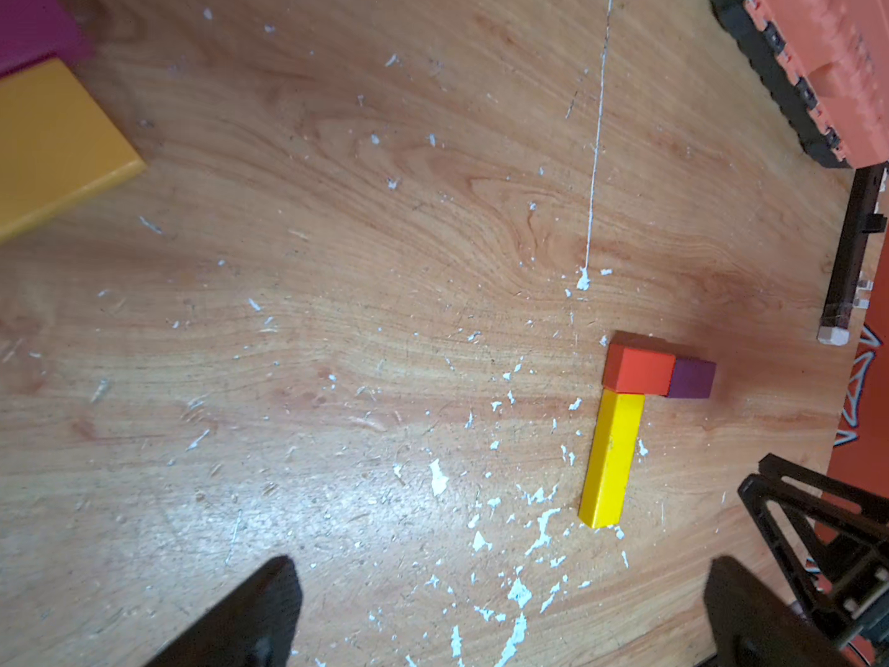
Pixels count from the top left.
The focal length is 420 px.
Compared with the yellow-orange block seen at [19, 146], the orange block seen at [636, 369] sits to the right in the photo.
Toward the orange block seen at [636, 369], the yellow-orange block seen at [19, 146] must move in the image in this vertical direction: down.
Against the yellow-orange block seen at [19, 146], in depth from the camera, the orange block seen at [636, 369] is farther.
